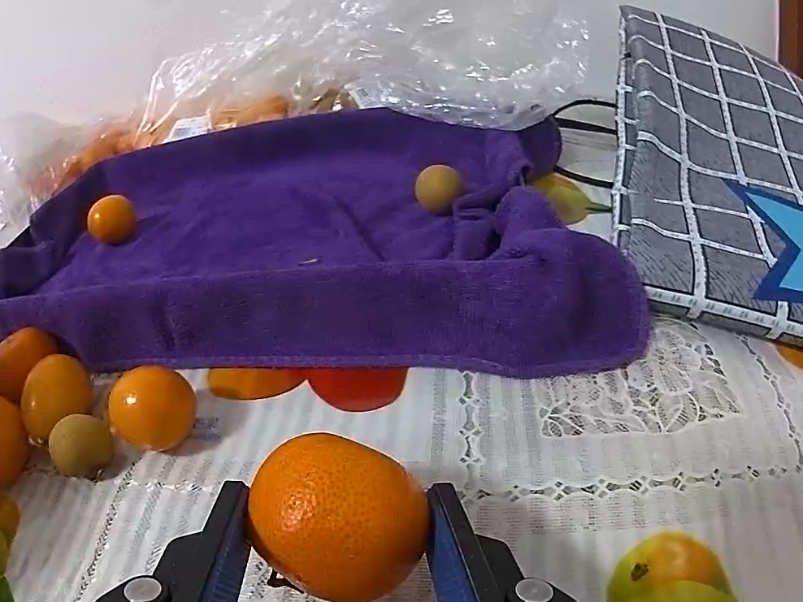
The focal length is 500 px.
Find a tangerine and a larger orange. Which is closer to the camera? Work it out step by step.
Tangerine: at (149, 403), depth: about 16.8 cm
Larger orange: at (335, 513), depth: about 9.9 cm
Comparison: 9.9 < 16.8
Answer: larger orange
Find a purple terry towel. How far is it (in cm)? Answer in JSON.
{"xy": [285, 245], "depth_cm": 26.1}
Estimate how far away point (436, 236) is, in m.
0.235
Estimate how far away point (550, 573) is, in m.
0.121
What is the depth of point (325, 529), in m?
0.099
